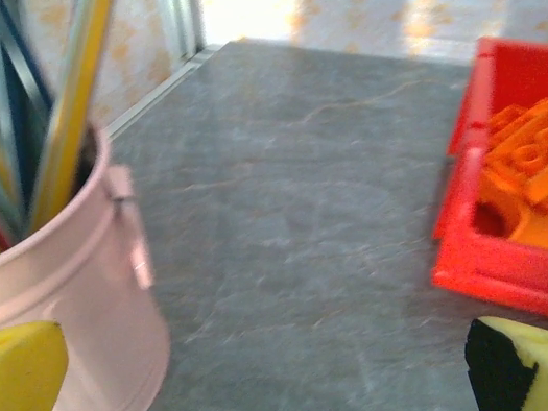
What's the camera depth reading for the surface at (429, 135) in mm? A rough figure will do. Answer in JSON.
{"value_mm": 336}
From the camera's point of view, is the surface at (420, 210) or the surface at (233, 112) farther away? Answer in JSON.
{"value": "surface at (233, 112)"}
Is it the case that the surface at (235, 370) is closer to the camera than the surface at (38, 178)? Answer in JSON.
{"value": false}
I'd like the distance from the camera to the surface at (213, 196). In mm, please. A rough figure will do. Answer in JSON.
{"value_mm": 284}
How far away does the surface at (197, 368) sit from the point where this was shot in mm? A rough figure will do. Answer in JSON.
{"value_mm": 192}
